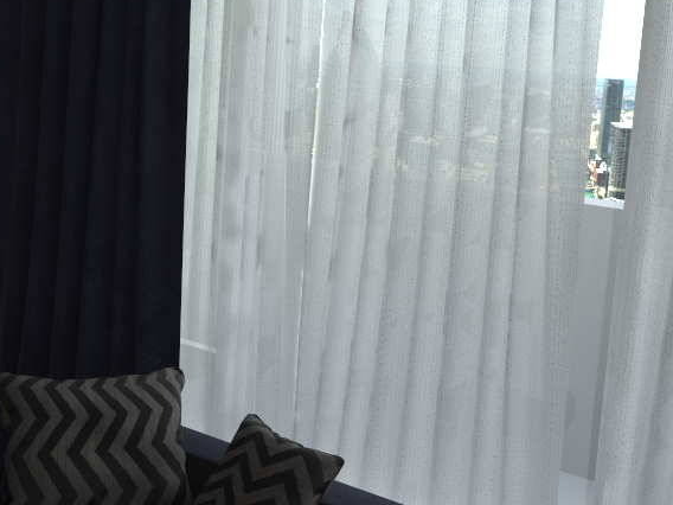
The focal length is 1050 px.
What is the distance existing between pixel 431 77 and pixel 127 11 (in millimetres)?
1451

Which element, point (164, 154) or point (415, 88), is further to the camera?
point (164, 154)

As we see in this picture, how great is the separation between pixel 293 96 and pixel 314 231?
1.66 ft

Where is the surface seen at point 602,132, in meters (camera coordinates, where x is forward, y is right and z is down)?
(3.24, 0.84, -0.38)

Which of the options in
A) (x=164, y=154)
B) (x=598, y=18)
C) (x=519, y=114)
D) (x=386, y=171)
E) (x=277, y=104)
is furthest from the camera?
(x=164, y=154)

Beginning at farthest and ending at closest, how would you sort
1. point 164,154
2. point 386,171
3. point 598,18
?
point 164,154
point 386,171
point 598,18

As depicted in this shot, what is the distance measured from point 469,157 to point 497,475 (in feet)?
3.50

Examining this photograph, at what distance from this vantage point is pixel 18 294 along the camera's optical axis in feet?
16.2

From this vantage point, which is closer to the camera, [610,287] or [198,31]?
[610,287]

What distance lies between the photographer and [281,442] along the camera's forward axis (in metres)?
3.16

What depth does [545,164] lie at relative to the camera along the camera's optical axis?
10.8 feet

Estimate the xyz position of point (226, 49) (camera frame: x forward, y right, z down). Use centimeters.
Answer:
(403, -42, -78)

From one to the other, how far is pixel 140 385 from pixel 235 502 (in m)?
0.54

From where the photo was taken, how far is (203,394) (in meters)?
4.39

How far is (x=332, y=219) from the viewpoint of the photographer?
3.87 m

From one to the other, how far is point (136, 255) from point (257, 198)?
70 centimetres

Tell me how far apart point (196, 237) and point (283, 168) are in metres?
0.52

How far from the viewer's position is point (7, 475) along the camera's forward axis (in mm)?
3201

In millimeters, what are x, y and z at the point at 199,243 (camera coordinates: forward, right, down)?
(4266, -546, -37)

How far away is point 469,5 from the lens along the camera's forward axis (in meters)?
3.33

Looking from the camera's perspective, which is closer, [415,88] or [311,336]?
[415,88]

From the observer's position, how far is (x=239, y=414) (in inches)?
165

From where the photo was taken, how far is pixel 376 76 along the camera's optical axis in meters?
3.68
